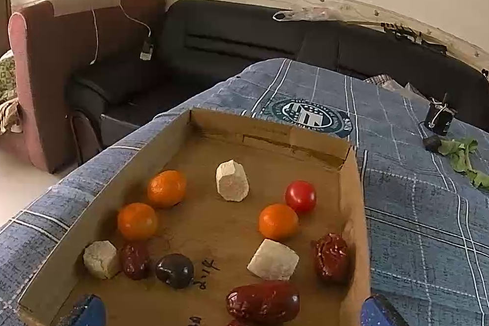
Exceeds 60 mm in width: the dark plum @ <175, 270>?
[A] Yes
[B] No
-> B
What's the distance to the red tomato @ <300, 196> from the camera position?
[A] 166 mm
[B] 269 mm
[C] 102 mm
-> B
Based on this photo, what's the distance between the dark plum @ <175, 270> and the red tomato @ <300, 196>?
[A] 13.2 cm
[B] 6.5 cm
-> A
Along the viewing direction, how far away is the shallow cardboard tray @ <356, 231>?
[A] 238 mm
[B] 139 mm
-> A
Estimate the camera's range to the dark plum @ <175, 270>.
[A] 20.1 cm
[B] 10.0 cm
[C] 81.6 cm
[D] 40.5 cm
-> A
